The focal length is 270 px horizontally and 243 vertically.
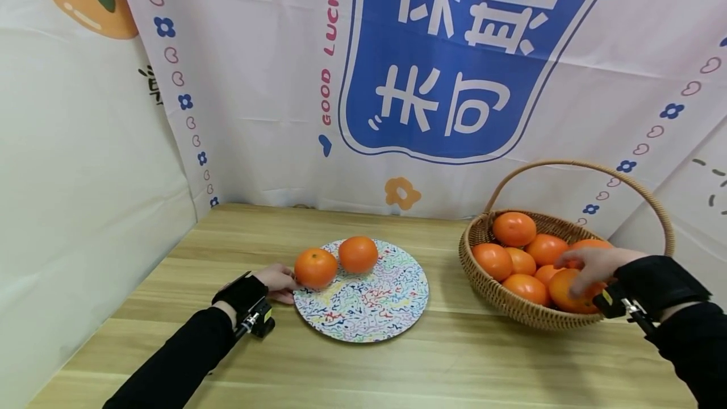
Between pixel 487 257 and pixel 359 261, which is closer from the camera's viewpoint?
pixel 487 257

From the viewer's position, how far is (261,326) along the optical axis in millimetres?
410

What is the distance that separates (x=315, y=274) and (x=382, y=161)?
305 mm

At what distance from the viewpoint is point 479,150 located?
62.4cm

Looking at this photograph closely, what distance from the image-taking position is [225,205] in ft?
2.339

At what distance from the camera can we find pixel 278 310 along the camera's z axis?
463 millimetres

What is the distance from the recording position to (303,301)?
1.556ft

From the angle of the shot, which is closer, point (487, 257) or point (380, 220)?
point (487, 257)

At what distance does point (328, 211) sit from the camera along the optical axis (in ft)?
2.424

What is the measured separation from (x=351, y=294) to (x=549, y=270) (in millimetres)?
351

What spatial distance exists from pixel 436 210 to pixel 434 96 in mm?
317

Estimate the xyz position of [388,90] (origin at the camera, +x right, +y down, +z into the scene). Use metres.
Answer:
(0.032, -0.244, 0.522)

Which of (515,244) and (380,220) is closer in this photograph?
(515,244)

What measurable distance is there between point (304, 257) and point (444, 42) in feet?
1.527

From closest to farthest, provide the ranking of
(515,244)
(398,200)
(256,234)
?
(515,244), (256,234), (398,200)

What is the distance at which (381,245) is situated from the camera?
60.8 cm

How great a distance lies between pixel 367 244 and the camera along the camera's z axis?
1.726 ft

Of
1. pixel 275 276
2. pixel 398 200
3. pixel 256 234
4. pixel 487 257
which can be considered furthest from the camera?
pixel 398 200

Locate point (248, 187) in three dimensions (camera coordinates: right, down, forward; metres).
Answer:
(-0.314, -0.049, 0.696)

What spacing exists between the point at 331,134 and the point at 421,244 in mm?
346

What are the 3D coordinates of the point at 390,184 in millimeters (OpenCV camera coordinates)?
(44, -55, 664)

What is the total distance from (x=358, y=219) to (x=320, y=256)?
248mm

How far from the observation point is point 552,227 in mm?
578
